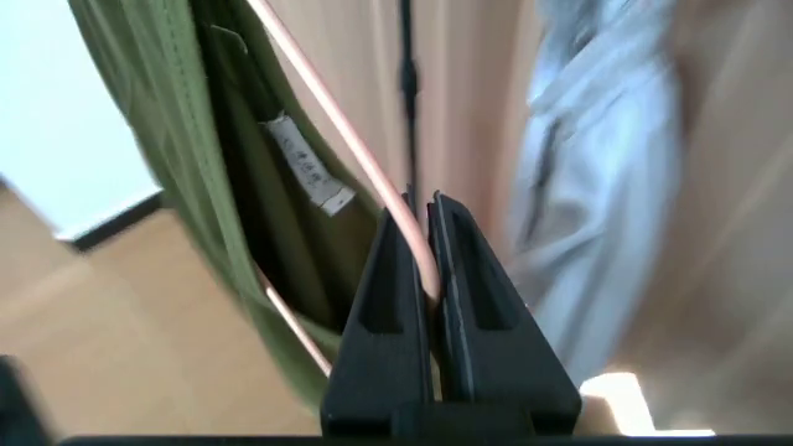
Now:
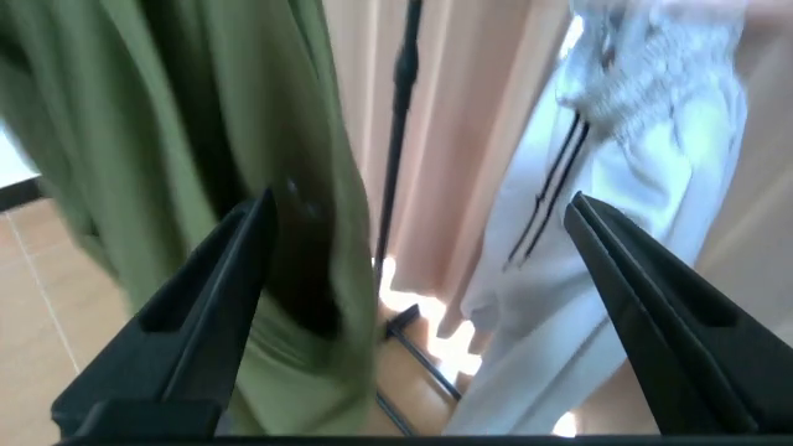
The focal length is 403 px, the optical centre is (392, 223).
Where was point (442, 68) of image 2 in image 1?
[446, 73]
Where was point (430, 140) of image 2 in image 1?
[446, 140]
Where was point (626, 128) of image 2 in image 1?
[572, 136]
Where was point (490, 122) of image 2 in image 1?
[500, 115]
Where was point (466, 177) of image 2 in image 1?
[487, 169]
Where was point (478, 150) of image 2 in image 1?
[494, 142]
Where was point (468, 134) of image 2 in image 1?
[482, 129]
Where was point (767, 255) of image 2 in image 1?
[790, 214]
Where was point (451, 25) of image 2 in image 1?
[446, 33]
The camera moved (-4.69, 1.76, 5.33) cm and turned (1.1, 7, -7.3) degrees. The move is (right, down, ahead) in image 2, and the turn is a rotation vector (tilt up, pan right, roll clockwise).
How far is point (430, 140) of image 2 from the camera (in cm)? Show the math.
Match in image 1: (446, 140)
Lens distortion: small
Without the rotation = (446, 140) rotated by (-1.1, -7, 7.3) degrees = (406, 153)
Shift in x = 406 − 430 = -24 px
Pixels from centre = 406 − 392 = 14 px
Depth = (focal length × move right − pixels from centre × move ahead) / shift = (403 × (-4.69) − 14 × 5.33) / (-24) = (-1890.07 − 74.62) / (-24) = -1964.69 / (-24) = 81.9 cm
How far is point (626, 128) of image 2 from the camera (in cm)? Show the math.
Match in image 1: (572, 136)
Lens distortion: small
Without the rotation = (572, 136) rotated by (-1.1, -7, 7.3) degrees = (524, 167)
Shift in x = 524 − 626 = -102 px
Pixels from centre = 524 − 392 = 132 px
Depth = (focal length × move right − pixels from centre × move ahead) / shift = (403 × (-4.69) − 132 × 5.33) / (-102) = (-1890.07 − 703.56) / (-102) = -2593.63 / (-102) = 25.4 cm
